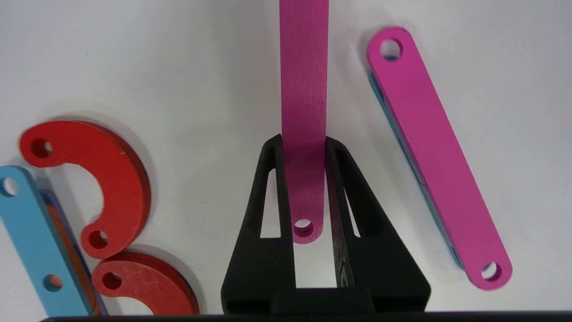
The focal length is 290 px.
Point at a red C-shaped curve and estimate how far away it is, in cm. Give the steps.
Position in the image: (88, 146)
Edges: (56, 121), (134, 238)
Apparent size = √((134 - 56)² + (238 - 121)²) = 141 px
Physical size ≈ 6.6 cm
Depth = focal length · physical size / apparent size = 290 · 6.6 / 141 = 13.6 cm
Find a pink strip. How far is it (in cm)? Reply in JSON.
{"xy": [302, 14], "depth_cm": 10.0}
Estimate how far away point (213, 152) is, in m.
0.14
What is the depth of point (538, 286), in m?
0.15
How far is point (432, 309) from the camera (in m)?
0.15
